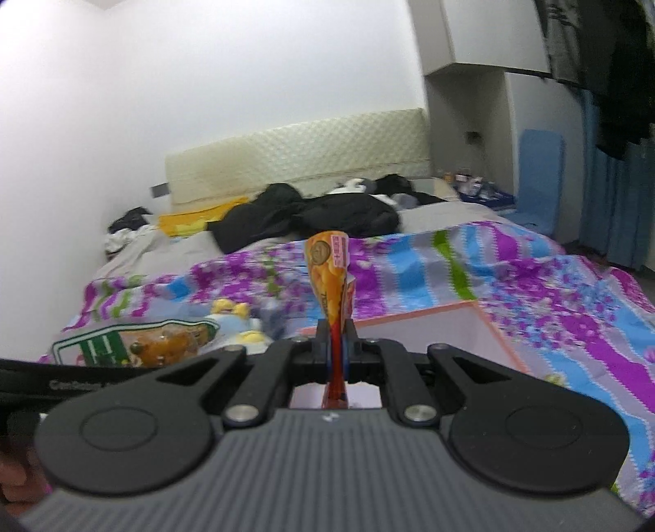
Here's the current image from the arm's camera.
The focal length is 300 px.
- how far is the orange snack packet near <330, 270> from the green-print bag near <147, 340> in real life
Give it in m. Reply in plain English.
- Between the green-print bag near <147, 340> and the orange snack packet near <330, 270>, the distance is 0.14 m.
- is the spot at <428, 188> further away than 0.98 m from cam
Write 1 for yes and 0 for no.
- 1
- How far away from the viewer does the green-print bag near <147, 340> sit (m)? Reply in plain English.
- The green-print bag near <147, 340> lies at roughly 0.17 m from the camera.
